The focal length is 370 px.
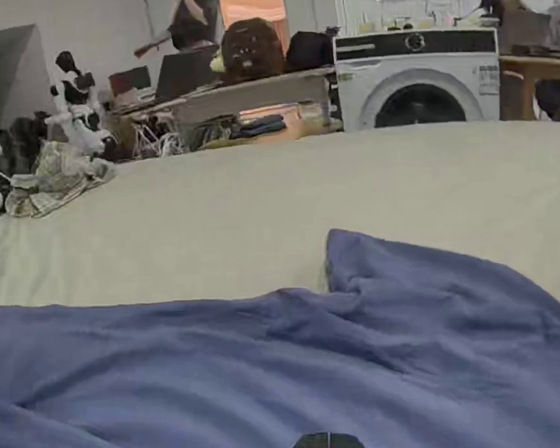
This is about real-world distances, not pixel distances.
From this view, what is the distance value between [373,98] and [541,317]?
1223mm

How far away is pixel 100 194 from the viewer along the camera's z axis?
91.4cm

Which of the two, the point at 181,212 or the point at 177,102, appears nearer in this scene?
the point at 181,212

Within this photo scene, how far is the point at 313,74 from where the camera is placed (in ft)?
4.415

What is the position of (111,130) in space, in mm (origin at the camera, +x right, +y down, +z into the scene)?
(-2094, -1198, 4282)

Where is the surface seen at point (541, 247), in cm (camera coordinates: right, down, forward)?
(26.5, 1.7, 31.5)

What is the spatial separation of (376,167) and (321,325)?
0.435 m

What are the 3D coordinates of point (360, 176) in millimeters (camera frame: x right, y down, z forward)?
(132, -81, 604)

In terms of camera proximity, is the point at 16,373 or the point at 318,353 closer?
the point at 318,353

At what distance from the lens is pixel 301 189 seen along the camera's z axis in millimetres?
597

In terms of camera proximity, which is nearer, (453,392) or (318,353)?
(453,392)

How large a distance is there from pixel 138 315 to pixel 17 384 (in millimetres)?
146

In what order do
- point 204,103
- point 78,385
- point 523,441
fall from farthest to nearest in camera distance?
1. point 204,103
2. point 78,385
3. point 523,441

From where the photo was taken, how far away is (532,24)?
1.279m

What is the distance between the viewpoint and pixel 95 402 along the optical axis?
0.249m

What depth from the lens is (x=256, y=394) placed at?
0.754ft

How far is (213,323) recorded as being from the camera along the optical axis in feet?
1.004

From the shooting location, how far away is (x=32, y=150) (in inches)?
160.56

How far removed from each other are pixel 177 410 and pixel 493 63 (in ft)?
4.498

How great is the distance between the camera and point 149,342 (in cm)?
30.0

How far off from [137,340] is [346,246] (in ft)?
0.690

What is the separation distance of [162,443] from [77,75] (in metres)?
4.229

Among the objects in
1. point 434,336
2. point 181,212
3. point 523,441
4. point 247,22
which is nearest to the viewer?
point 523,441
